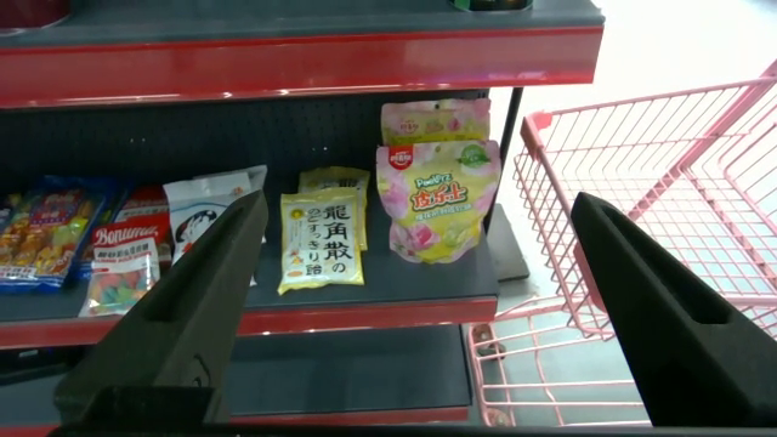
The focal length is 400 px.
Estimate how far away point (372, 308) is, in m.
0.603
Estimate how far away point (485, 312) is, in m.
0.618
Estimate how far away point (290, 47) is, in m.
0.270
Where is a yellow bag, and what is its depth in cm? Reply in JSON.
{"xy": [319, 213], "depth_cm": 66.7}
